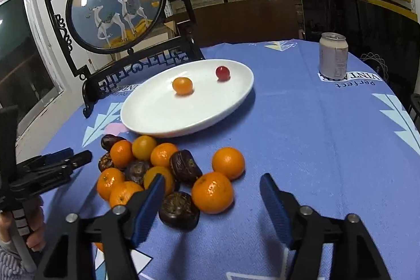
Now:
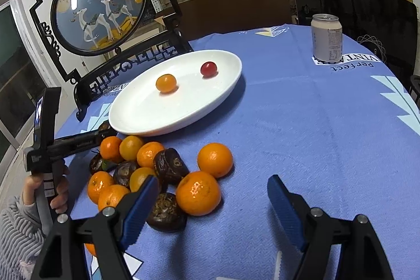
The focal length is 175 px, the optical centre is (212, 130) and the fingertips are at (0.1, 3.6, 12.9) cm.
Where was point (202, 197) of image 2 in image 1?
[218, 195]
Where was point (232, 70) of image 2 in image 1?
[244, 80]
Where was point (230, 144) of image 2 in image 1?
[242, 149]
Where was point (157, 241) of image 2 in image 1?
[168, 237]
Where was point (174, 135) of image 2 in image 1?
[187, 138]
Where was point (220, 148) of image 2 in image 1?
[234, 152]
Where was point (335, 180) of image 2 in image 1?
[336, 186]
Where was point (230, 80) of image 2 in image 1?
[243, 89]
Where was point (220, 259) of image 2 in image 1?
[230, 256]
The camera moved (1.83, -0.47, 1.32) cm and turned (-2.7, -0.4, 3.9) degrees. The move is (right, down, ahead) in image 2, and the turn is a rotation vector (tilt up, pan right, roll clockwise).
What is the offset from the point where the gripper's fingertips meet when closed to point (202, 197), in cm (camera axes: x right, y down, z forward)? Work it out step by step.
Same point in image 1: (218, 195)
Lens distortion: too large to triangulate
Depth ≈ 13.4 cm
Right of the camera ≈ -0.8 cm
Down from the camera ≈ 5.4 cm
From the fingertips = (right, down, depth) - fingertips = (-0.8, 5.4, 13.4) - (0.1, 3.6, 12.9) = (-0.9, 1.8, 0.5) cm
Between the fingers? no
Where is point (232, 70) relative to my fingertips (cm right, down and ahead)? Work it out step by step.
Same point in image 1: (244, 80)
Lens distortion: small
With the camera's turn undone = (244, 80) rotated by (2.7, 0.4, -3.9) degrees = (242, 69)
Disparity in x = 242 - 232 = 10 px
Pixels from centre = 242 - 212 = 30 px
Depth = (focal length · move right - pixels from centre · move ahead) / disparity = (175 · 1.83 - 30 · 1.32) / 10 = (320.25 - 39.6) / 10 = 280.65 / 10 = 28.1 cm
Right of the camera ≈ 3.4 cm
Down from the camera ≈ -9.9 cm
From the fingertips = (right, down, depth) - fingertips = (3.4, -9.9, 28.1) - (0.1, 3.6, 12.9) = (3.3, -13.5, 15.2) cm
Between the fingers? no
